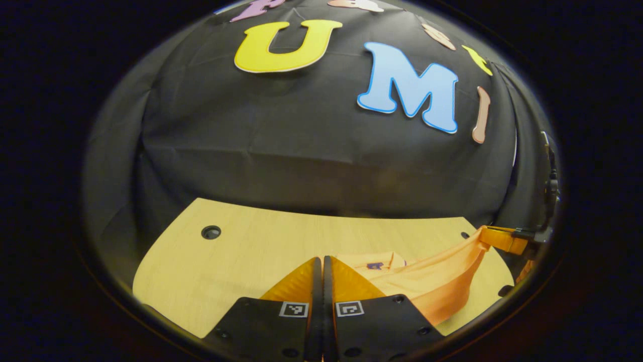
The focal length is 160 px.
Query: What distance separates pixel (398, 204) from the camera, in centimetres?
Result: Depth: 51.5 cm.
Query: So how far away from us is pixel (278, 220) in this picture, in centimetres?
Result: Looks like 45.3 cm.
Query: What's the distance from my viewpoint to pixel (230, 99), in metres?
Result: About 0.341 m.
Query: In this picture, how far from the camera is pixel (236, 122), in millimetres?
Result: It's about 377 mm away.
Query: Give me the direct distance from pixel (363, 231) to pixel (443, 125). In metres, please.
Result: 0.477 m
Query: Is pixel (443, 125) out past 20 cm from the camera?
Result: Yes.
